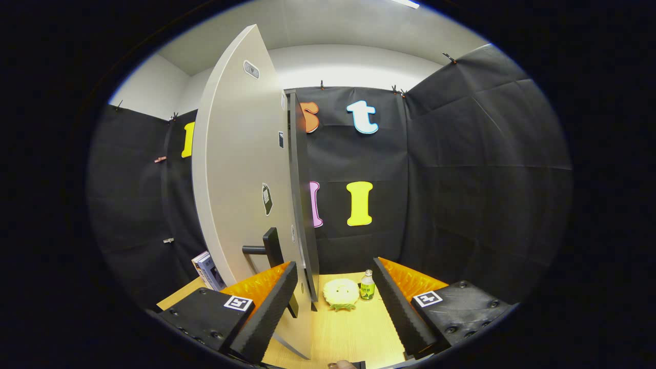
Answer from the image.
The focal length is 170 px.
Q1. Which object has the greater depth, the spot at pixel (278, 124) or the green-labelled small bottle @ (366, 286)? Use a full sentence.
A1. Comparing how far the spot at pixel (278, 124) and the green-labelled small bottle @ (366, 286) are from the camera, the farther is the green-labelled small bottle @ (366, 286).

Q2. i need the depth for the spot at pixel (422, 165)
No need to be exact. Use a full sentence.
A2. Seen from the camera, the spot at pixel (422, 165) lies at a depth of 91cm.

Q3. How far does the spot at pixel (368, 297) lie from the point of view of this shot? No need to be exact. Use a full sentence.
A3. From where the picture was taken, the spot at pixel (368, 297) is about 57cm away.

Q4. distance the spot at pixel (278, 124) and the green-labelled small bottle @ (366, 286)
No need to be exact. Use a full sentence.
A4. The green-labelled small bottle @ (366, 286) lies at a distance from the spot at pixel (278, 124) of about 71cm.

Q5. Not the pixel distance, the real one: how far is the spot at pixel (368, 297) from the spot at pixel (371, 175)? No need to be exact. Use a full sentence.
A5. Taking depth into account, the spot at pixel (368, 297) and the spot at pixel (371, 175) are 77cm apart.

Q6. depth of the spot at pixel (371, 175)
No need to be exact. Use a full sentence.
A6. The distance from the camera to the spot at pixel (371, 175) is 100cm.

